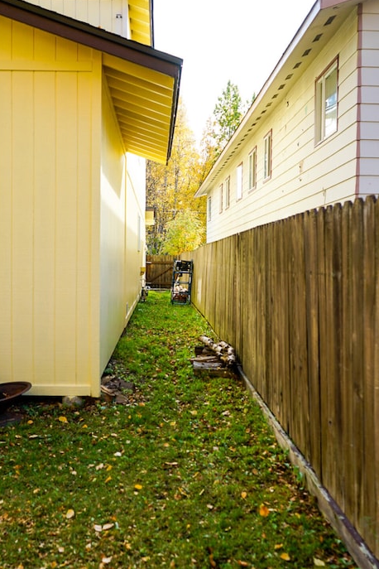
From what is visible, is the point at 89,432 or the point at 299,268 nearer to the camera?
the point at 299,268

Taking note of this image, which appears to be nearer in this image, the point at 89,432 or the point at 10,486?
the point at 10,486

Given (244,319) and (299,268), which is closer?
(299,268)

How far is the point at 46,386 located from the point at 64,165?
8.24 feet

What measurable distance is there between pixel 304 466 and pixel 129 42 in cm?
433

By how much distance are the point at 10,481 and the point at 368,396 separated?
8.98 ft

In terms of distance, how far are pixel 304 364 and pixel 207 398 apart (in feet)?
7.84

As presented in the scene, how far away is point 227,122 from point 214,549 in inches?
1452

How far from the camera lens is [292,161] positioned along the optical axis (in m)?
8.37

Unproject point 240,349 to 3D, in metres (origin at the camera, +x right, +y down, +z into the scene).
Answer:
(0.71, 0.92, 6.76)

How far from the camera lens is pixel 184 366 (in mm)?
7370

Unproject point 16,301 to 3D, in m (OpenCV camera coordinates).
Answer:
(-1.97, 0.19, 5.40)

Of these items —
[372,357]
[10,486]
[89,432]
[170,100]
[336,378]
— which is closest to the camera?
[372,357]

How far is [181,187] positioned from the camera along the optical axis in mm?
36934

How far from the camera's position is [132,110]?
7.07 m

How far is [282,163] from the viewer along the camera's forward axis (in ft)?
29.4

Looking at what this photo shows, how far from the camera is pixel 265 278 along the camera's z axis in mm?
5134

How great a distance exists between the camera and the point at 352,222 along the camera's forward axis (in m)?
2.72

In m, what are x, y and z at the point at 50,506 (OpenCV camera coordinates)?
(-0.97, 1.54, 3.30)

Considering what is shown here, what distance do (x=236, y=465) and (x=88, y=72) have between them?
436 cm

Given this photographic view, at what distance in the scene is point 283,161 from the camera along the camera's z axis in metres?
8.92

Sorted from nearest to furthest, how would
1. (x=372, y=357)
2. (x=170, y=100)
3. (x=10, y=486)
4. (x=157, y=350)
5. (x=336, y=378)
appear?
(x=372, y=357), (x=336, y=378), (x=10, y=486), (x=170, y=100), (x=157, y=350)

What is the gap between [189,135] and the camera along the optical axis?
36.2 m
